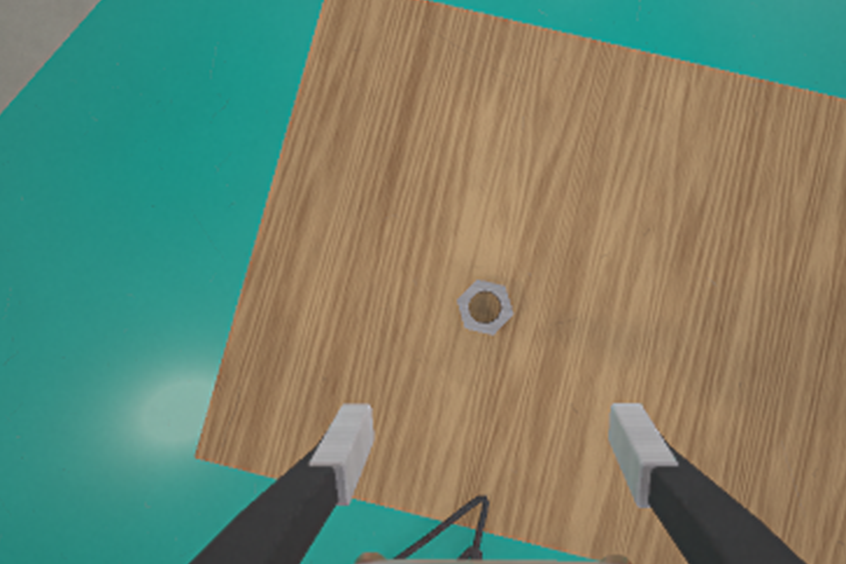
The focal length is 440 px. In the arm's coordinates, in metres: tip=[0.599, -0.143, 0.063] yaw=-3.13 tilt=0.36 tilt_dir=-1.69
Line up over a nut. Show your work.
Nut: at (502, 301)
Spot straight below the gripper: (479, 373)
Gap right in the picture ~ 0.011 m
Gap up in the picture ~ 0.038 m
Picture right, in the arm's axes = (cos(yaw), sin(yaw)) = (cos(-3.13), sin(-3.13)) = (-1.000, -0.012)
Picture up, in the arm's axes = (-sin(yaw), cos(yaw)) = (0.012, -1.000)
Move = gap right * picture right + gap up * picture up = 0.011 * (-1.000, -0.012) + 0.038 * (0.012, -1.000) = (-0.011, -0.038) m
Goal = tip + move = (0.599, -0.143) + (-0.011, -0.038) = (0.588, -0.181) m
Length of the move = sqrt((-0.011)**2 + (-0.038)**2) = 0.040 m
Lined up to begin with (within 0.02 m)? 0.040 >= 0.02, so no
